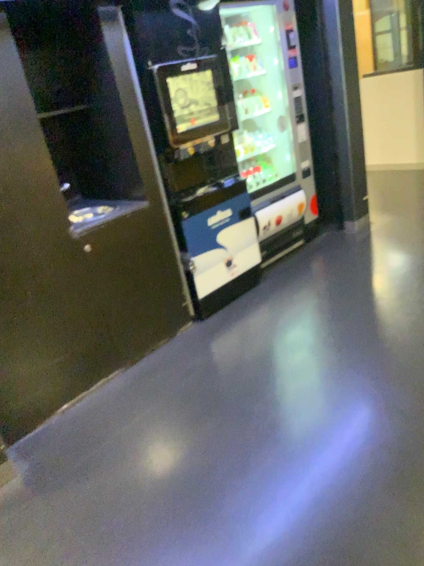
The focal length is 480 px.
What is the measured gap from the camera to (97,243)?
2480 mm

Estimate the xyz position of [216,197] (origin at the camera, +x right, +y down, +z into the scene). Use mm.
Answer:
(35, -518, 3086)

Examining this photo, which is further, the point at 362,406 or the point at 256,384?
the point at 256,384

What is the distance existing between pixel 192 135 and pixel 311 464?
1876mm

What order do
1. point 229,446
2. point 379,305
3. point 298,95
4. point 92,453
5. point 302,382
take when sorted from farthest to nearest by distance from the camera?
1. point 298,95
2. point 379,305
3. point 302,382
4. point 92,453
5. point 229,446

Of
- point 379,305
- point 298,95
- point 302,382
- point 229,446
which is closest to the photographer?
point 229,446

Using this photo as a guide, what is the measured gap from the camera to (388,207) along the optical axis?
432 centimetres

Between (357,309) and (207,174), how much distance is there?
136 cm

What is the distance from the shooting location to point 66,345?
95.2 inches

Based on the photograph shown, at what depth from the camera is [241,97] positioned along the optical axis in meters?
3.49

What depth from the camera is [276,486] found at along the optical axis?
1727 mm

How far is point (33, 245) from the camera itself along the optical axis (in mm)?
2221

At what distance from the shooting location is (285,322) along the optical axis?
2828 millimetres

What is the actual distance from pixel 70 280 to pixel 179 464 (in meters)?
1.04

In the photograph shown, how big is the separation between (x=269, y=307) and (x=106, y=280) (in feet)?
3.56

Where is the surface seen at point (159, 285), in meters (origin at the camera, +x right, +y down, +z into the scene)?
(-0.31, 0.05, 2.85)

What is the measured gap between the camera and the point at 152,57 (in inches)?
99.2

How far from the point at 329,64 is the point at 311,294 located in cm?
186

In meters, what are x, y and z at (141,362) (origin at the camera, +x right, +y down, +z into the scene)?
(-0.40, 0.49, 2.73)

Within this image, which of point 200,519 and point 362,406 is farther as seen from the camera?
point 362,406

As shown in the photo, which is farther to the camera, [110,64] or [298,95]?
[298,95]

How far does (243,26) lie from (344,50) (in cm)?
83

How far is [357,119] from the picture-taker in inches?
150
